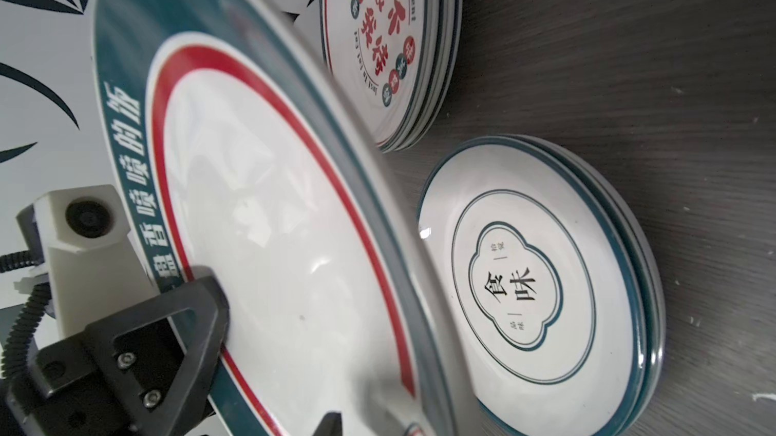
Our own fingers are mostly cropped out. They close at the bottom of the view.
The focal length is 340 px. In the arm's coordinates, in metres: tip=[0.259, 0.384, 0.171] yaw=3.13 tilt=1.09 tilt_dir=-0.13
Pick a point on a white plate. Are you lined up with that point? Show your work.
White plate: at (513, 223)
Where the gripper would land, going straight down: (647, 314)
Offset right in the picture ≈ -0.079 m
Offset up in the picture ≈ 0.013 m
Picture right, in the arm's axes = (cos(yaw), sin(yaw)) = (cos(3.13), sin(3.13)) = (-1.000, 0.012)
Picture up, in the arm's axes = (-sin(yaw), cos(yaw)) = (-0.012, -1.000)
Move = offset right * picture right + offset up * picture up = -0.079 * (-1.000, 0.012) + 0.013 * (-0.012, -1.000) = (0.079, -0.014) m
New position = tip + move = (0.259, 0.384) + (0.079, -0.014) = (0.338, 0.370) m
Length of the move = sqrt(0.079^2 + (-0.014)^2) = 0.080 m
Lined up (within 0.02 m)? 0.080 >= 0.02, so no
